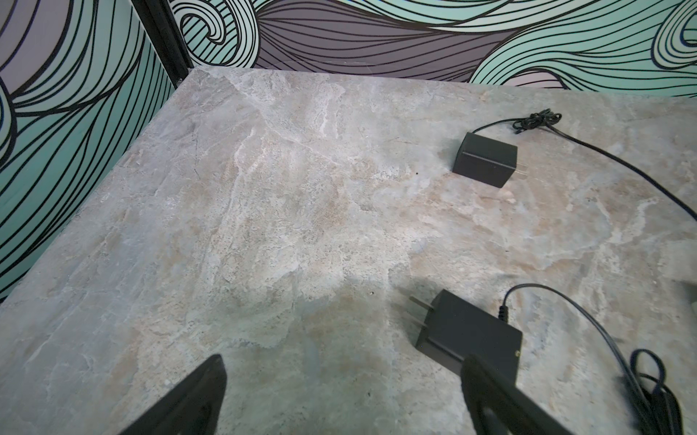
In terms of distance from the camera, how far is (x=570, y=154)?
0.276 metres

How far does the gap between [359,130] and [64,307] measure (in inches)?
11.34

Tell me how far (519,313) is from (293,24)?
41.3 centimetres

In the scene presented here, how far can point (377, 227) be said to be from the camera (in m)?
0.212

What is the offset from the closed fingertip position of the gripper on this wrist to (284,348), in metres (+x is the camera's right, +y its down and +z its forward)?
(-0.037, 0.025, 0.064)

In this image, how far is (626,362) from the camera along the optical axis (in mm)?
157

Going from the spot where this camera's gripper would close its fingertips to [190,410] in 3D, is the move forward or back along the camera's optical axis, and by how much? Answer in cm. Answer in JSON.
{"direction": "back", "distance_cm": 2.3}

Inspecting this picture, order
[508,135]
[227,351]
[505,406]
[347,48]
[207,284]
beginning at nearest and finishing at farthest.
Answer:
1. [505,406]
2. [227,351]
3. [207,284]
4. [508,135]
5. [347,48]

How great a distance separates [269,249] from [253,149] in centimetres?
12.0

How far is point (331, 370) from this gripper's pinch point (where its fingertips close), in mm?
68

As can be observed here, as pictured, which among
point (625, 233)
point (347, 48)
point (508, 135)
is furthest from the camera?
point (347, 48)

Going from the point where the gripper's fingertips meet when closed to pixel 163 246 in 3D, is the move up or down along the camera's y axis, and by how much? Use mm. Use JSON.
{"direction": "up", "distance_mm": 34}

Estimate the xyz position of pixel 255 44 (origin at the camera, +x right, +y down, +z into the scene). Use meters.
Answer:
(-0.131, -0.250, 0.365)

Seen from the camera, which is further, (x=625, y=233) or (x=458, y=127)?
(x=458, y=127)

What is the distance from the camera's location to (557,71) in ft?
1.210

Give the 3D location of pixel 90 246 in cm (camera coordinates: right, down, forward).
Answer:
(-20.1, 1.7, 19.4)

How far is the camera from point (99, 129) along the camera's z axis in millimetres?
282

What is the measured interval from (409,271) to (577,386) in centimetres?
11.8

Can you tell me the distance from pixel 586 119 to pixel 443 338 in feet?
1.191

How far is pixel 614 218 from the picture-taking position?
22.6 cm

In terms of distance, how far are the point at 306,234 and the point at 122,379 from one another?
141mm

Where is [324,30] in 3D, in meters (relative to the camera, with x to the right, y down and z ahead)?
(-0.026, -0.257, 0.347)

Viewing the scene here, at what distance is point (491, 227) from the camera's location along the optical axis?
8.51 inches

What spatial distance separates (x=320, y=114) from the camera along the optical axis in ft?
0.993

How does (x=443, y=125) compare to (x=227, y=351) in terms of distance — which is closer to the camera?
(x=227, y=351)

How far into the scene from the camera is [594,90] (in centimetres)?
38.4

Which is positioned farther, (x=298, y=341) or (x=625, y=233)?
(x=625, y=233)
